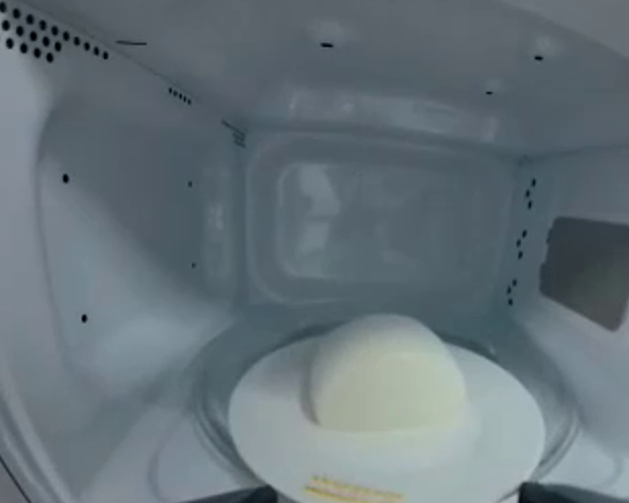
farthest of the surface at (389, 293) and the surface at (274, 107): the surface at (389, 293)
the surface at (319, 121) depth value: 291 mm
est. distance the surface at (309, 64) to the surface at (209, 168): 124 mm
depth to the surface at (309, 64): 199 mm
true distance the surface at (389, 293) to the surface at (235, 475): 247 mm
estimated depth of the surface at (209, 168): 278 mm
the surface at (235, 475) camera distance: 111 mm
the surface at (327, 232) depth estimate: 326 mm
